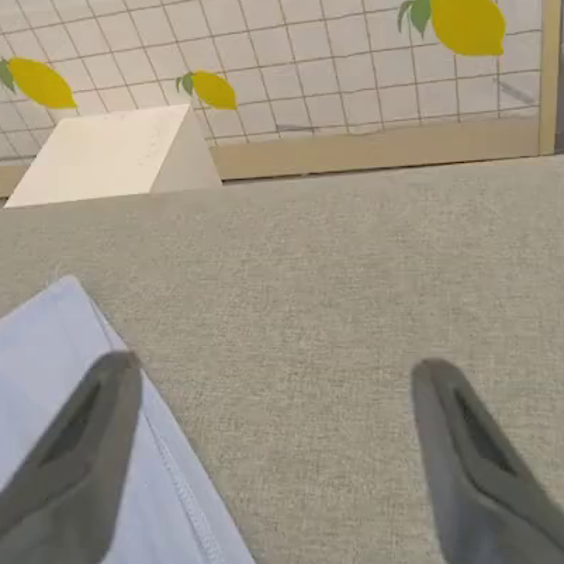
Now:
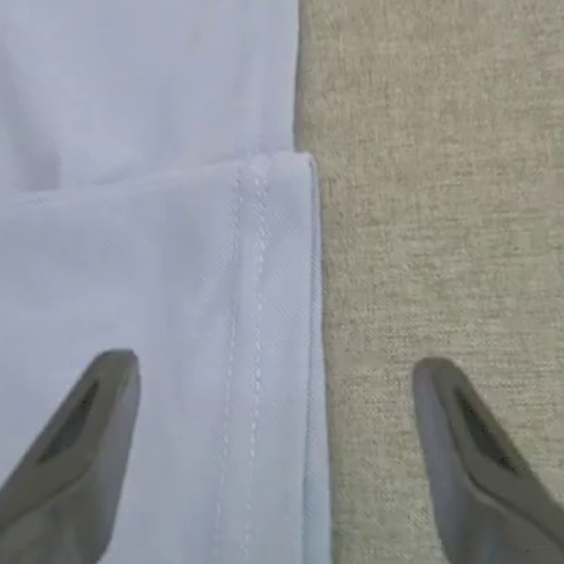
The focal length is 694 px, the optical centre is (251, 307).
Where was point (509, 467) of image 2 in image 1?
on the gripper
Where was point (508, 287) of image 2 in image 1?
out of view
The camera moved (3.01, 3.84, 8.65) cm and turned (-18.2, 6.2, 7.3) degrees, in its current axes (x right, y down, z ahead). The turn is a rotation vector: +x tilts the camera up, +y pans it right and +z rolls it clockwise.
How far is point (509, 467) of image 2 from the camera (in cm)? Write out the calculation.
In image 1: it moves with the camera, so can't triangulate
Depth by eye: about 8.8 cm
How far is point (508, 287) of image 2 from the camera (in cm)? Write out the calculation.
In image 1: out of view, so can't triangulate
Depth by eye: about 16.2 cm
